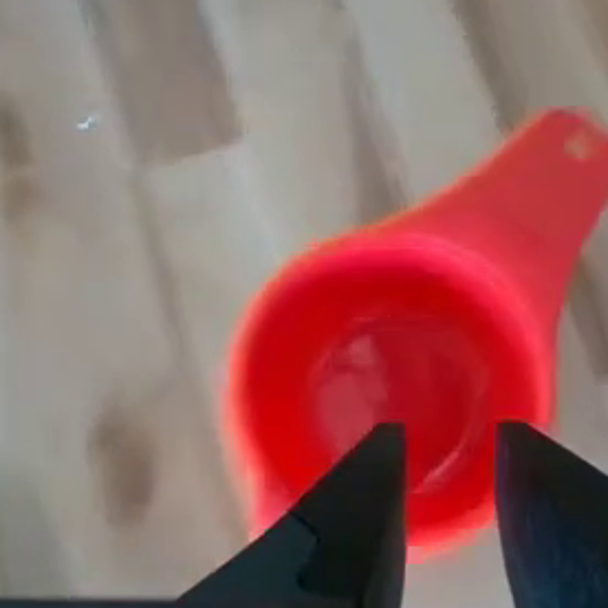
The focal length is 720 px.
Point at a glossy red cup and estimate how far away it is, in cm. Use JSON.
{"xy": [399, 391], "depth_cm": 21.4}
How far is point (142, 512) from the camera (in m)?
0.23
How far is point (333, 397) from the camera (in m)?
0.21
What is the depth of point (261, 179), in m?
0.25
